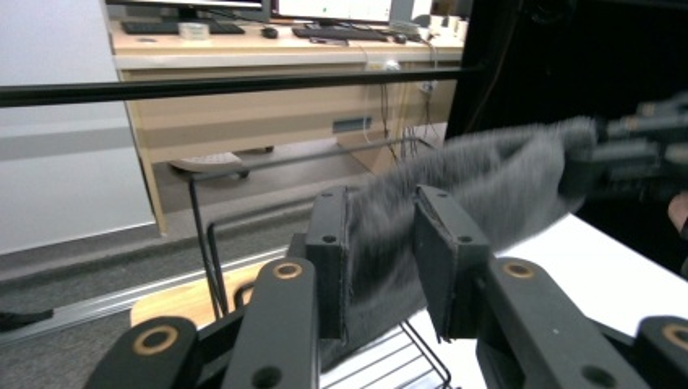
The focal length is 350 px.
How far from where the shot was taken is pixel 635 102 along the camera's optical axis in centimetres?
121.1

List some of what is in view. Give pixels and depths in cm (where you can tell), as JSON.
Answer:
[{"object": "black frame bar", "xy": [244, 83], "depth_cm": 100.7}, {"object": "wooden desk", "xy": [268, 114], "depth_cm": 146.6}, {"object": "cloth", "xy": [485, 187]}]

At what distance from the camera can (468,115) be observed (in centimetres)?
157.5

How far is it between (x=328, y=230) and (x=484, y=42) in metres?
1.589

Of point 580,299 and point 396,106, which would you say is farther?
point 396,106

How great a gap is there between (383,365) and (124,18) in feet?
5.130

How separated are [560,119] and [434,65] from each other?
24.37 inches

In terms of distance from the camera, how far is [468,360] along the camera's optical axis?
1.402 ft

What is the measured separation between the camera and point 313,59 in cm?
138.9

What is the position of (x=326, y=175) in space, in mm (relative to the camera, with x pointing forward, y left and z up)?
(1991, 99, 107)

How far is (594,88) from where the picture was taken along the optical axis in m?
1.317

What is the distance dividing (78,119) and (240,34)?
673 millimetres

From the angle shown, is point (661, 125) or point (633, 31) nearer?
point (661, 125)

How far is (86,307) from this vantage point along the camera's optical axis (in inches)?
45.05

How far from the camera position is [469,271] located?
0.077 metres

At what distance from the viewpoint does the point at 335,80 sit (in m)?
1.164

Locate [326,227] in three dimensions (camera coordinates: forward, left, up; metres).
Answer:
(0.084, 0.004, -0.008)

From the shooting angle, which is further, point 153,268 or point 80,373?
point 153,268
